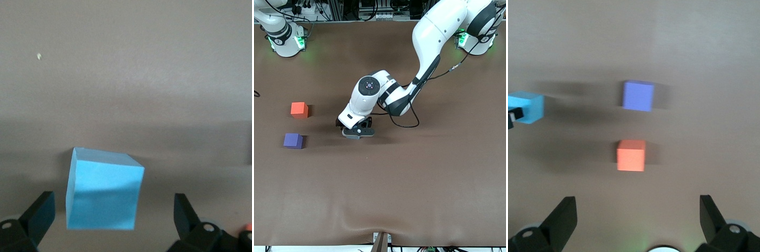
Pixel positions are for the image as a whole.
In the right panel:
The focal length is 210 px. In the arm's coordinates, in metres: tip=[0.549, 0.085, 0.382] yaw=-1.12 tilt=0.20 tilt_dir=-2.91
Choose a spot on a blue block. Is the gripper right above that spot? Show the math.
Blue block: pixel (523, 107)
Where the gripper would land: (652, 100)
Gap right in the picture ≈ -0.295 m
Gap up in the picture ≈ -0.001 m
Picture right, in the arm's axes = (cos(yaw), sin(yaw)) = (cos(-1.12), sin(-1.12)) = (0.436, -0.900)
Picture up, in the arm's axes = (-sin(yaw), cos(yaw)) = (0.900, 0.436)
Move = gap right × picture right + gap up × picture up = -0.295 × (0.436, -0.900) + (-0.001) × (0.900, 0.436) = (-0.130, 0.265) m
New position = tip + move = (0.549, 0.085) + (-0.130, 0.265) = (0.419, 0.350) m
Distance to move = √((-0.130)² + 0.265²) = 0.295 m
Lined up (within 0.02 m)? 0.295 ≥ 0.02, so no
